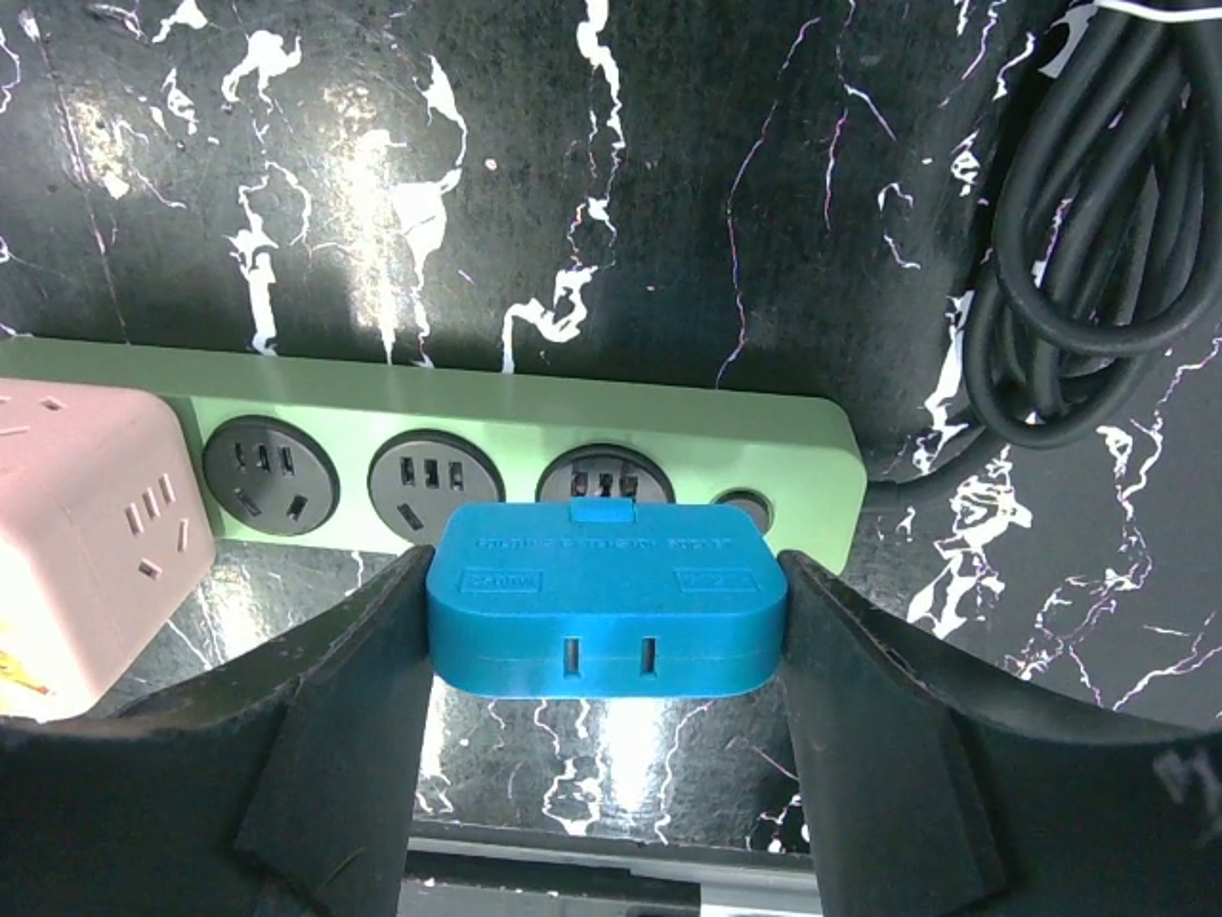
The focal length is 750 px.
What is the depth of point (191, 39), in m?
0.17
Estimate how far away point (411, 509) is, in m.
0.20
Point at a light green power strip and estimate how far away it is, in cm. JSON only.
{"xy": [783, 447], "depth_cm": 18.5}
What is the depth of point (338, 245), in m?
0.20
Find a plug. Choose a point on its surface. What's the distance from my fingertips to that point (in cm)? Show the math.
Where the fingertips would meet: pixel (609, 564), depth ≈ 14.9 cm
Plug: pixel (592, 597), depth ≈ 12.3 cm
Forward = object depth - fingertip depth = 12.3 - 14.9 = -2.6 cm
Right of the fingertips ≈ -0.2 cm
Down from the fingertips ≈ 0.2 cm
Straight-line distance = sqrt(forward^2 + right^2 + down^2) = sqrt((-2.6)^2 + (-0.2)^2 + 0.2^2) = 2.6 cm
